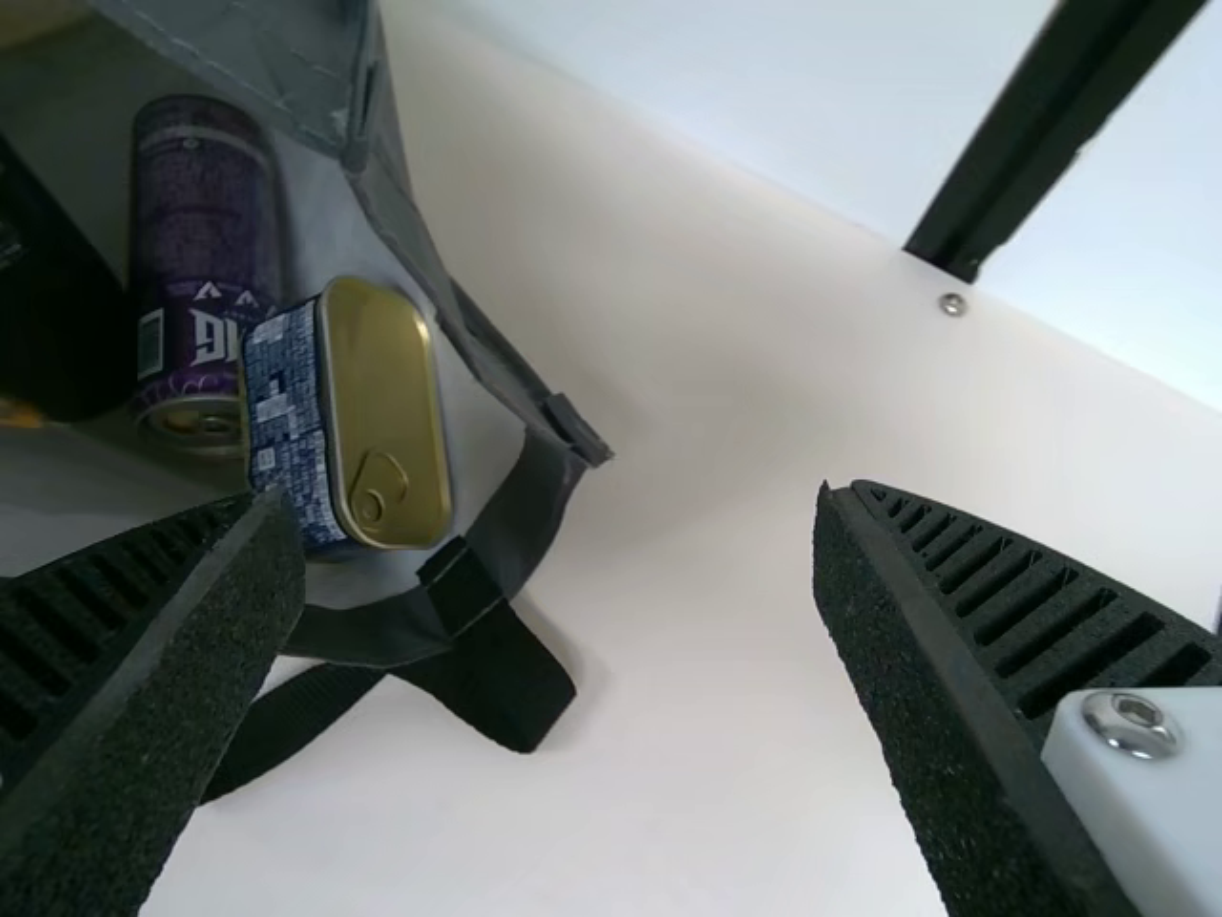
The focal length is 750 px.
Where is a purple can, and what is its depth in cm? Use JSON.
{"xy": [205, 268], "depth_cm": 28.9}
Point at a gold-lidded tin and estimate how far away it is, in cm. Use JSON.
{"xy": [394, 413], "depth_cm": 28.3}
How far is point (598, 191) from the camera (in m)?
0.394
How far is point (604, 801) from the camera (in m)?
0.272
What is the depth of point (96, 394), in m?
0.299
